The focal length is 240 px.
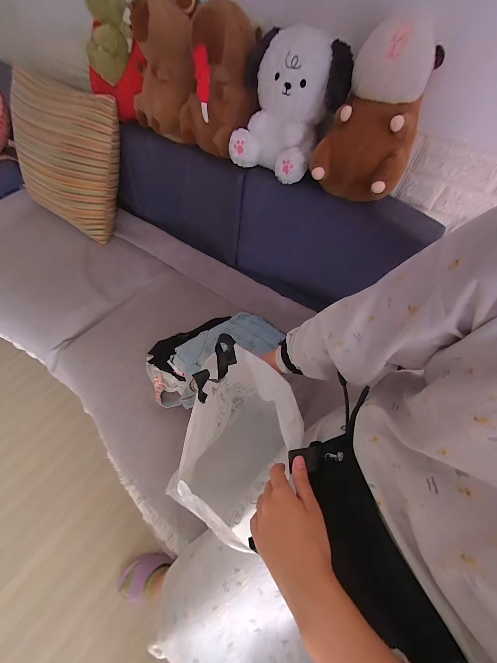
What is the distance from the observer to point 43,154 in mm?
889

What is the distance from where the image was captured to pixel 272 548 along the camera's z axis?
9.71 inches

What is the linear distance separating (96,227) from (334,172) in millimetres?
926

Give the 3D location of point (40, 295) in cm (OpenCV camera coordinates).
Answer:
(-75.5, -13.0, 87.7)

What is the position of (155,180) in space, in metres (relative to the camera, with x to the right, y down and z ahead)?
(-0.320, -0.522, 0.835)

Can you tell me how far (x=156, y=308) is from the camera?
2.928 ft

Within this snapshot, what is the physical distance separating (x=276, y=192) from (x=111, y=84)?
2.254 feet

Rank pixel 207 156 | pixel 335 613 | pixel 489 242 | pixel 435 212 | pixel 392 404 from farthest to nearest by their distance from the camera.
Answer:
pixel 207 156 > pixel 435 212 > pixel 392 404 > pixel 335 613 > pixel 489 242

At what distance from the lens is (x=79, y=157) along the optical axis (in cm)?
85.0

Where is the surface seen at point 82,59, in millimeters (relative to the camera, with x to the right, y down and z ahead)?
(-711, -1161, 1032)

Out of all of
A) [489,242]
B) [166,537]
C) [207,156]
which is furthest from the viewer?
[207,156]

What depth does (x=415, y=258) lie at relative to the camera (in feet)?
0.784

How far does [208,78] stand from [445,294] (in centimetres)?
72.5

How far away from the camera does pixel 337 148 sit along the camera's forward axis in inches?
20.32

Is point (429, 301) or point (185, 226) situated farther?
point (185, 226)

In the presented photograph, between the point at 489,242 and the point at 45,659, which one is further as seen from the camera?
the point at 45,659

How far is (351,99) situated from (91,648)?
1596mm

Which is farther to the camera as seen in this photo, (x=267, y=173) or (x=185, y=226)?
(x=185, y=226)

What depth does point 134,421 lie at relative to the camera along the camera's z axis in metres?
0.656

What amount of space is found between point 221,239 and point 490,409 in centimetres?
83.3

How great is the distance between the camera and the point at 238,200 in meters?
0.745

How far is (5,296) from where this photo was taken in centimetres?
86.9

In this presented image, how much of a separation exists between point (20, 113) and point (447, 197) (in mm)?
1464
